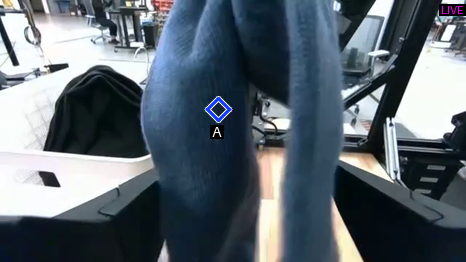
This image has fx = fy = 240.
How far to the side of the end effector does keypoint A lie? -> 15 mm left
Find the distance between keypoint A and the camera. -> around 74 mm
